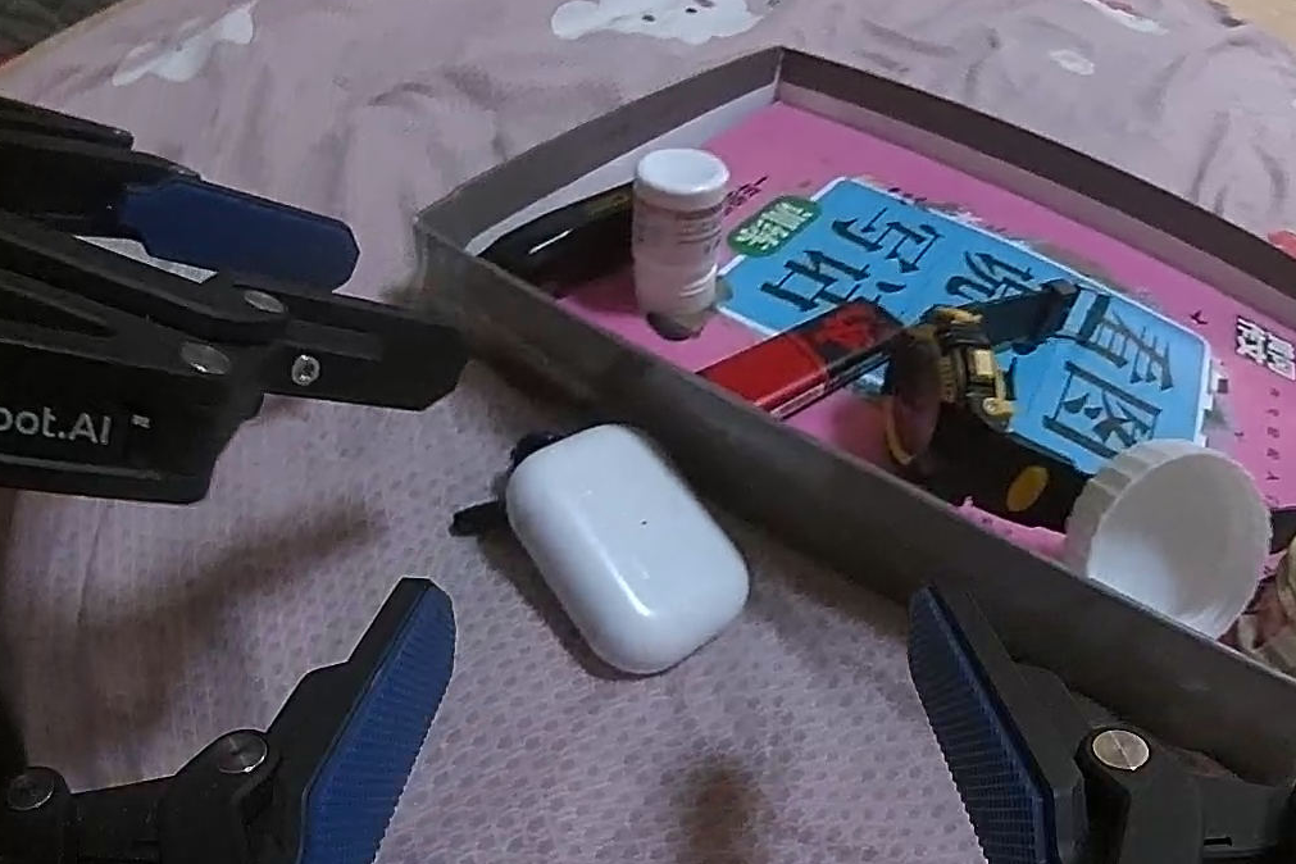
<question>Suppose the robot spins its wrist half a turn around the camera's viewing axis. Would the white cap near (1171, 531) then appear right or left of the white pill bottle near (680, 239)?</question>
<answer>left</answer>
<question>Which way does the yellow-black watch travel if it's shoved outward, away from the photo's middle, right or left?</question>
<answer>right</answer>
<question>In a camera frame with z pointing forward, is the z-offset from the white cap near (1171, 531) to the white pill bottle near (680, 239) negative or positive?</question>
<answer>positive</answer>
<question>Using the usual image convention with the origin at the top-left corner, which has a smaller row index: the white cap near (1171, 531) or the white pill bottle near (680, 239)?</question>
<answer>the white pill bottle</answer>
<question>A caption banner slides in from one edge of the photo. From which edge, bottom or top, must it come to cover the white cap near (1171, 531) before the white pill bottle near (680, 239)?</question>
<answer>bottom</answer>
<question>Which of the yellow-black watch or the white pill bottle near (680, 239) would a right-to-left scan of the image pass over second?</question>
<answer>the white pill bottle</answer>
